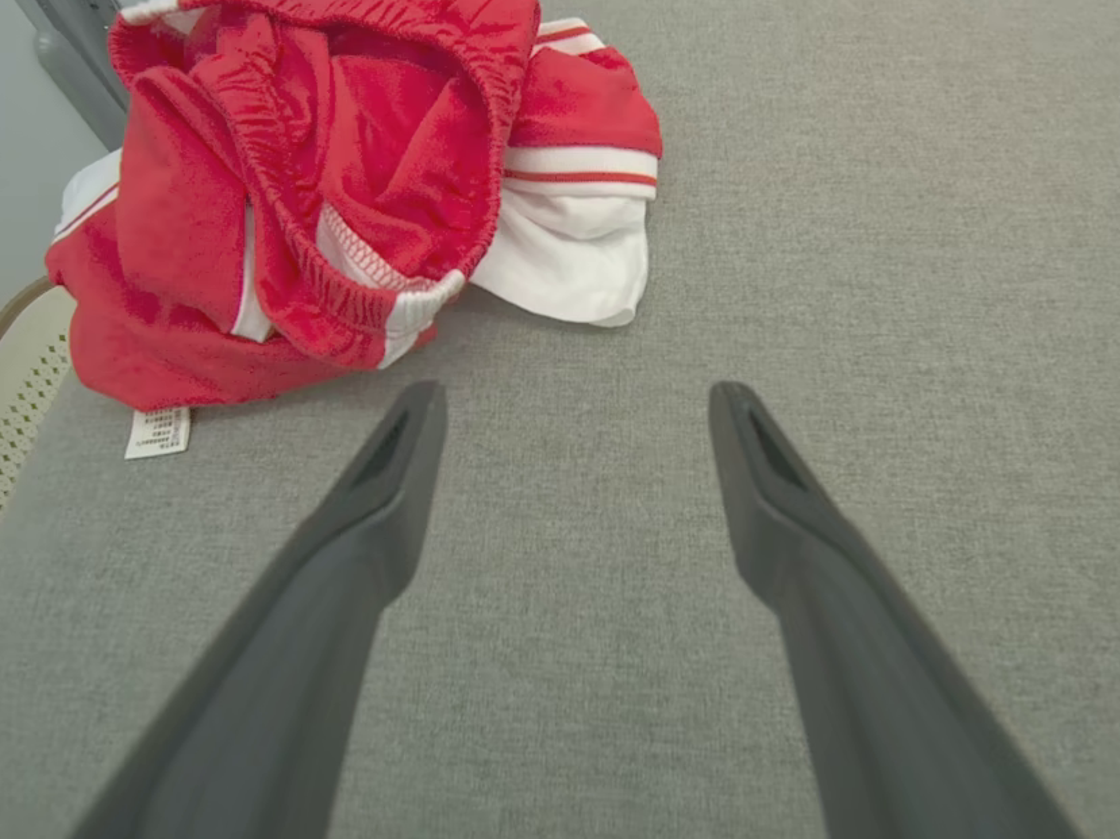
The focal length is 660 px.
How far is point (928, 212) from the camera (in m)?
0.264
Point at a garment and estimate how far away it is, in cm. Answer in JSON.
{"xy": [328, 172], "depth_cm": 19.4}
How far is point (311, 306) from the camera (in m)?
0.201
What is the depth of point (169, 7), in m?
0.226
